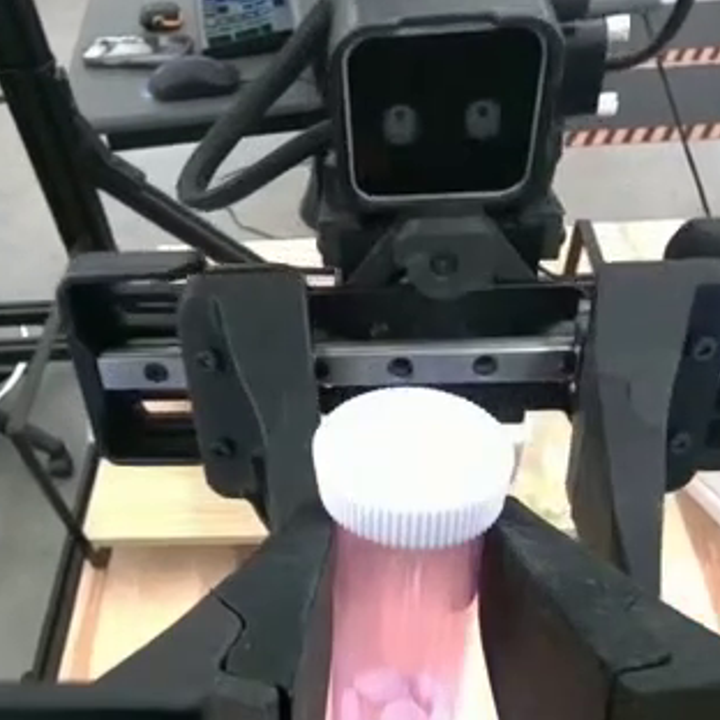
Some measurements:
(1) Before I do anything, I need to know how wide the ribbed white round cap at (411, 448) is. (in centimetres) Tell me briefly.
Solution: Best guess: 2.4 cm.
